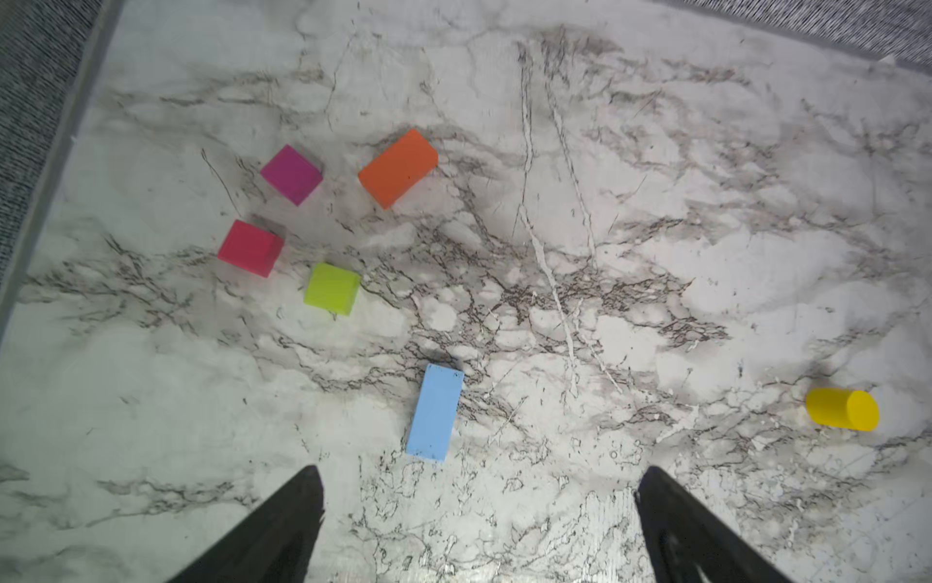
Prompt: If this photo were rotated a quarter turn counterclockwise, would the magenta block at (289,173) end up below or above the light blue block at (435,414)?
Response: below

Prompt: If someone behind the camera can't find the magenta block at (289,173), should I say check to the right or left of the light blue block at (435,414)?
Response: left

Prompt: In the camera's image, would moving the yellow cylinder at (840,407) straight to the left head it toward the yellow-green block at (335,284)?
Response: yes

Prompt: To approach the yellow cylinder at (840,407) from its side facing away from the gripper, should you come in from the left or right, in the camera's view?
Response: right

